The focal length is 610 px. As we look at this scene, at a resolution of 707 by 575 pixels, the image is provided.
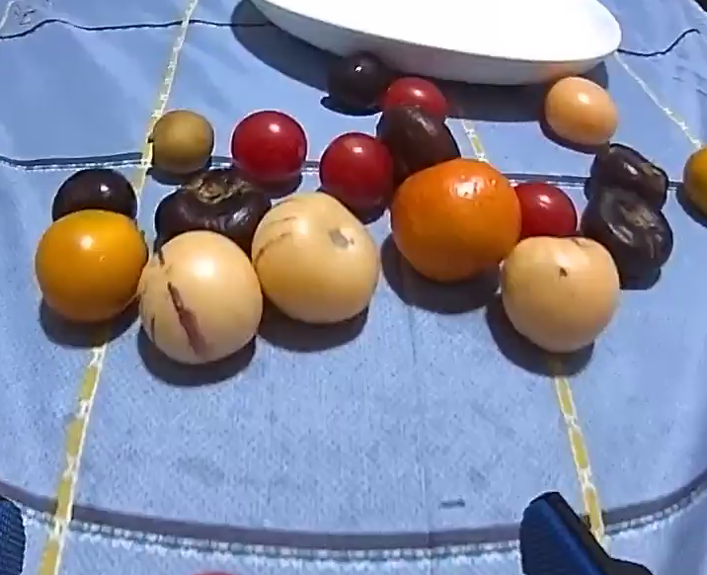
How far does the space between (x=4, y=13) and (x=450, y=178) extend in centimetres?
41.4

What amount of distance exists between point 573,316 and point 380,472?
79 millimetres

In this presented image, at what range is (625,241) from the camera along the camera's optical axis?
228mm

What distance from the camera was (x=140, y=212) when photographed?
23.8 cm

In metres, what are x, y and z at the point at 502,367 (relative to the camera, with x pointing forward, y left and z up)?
(0.202, -0.051, -0.026)

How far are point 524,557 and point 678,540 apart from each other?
8.5 cm

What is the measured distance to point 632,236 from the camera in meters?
0.228

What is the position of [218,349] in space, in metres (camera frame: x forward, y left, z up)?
(0.179, 0.040, -0.018)

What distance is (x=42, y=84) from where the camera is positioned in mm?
312

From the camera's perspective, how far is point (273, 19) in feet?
1.071

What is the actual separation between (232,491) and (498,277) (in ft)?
0.423

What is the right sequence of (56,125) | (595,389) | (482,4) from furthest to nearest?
(482,4) → (56,125) → (595,389)

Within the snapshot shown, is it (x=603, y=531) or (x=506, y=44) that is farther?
(x=506, y=44)

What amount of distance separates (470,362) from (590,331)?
43 mm

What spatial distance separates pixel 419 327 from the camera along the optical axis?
0.210 metres

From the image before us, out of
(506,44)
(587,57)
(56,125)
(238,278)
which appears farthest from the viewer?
(506,44)

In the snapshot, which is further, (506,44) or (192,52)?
(506,44)

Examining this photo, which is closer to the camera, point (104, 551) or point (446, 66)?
point (104, 551)

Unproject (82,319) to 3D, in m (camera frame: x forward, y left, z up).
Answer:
(0.185, 0.089, -0.010)

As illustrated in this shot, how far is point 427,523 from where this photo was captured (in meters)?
0.161

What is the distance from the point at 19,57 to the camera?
338 mm

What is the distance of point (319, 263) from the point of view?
0.613 feet

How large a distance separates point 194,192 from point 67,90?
0.155 meters
